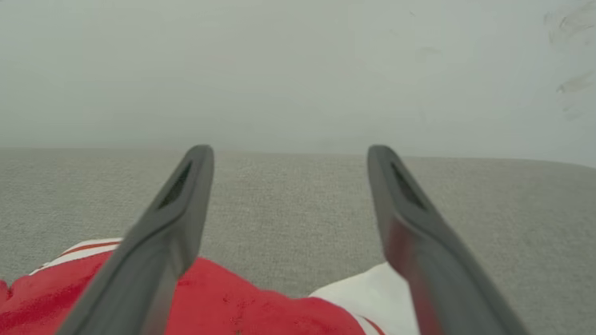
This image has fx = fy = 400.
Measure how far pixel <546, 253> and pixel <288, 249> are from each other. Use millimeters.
196 millimeters
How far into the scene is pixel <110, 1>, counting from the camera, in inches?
21 inches
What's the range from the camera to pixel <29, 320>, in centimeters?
24 centimeters
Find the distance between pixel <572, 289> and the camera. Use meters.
0.27 meters
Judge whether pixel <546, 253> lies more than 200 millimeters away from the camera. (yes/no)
yes
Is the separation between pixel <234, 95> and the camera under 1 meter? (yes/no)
yes
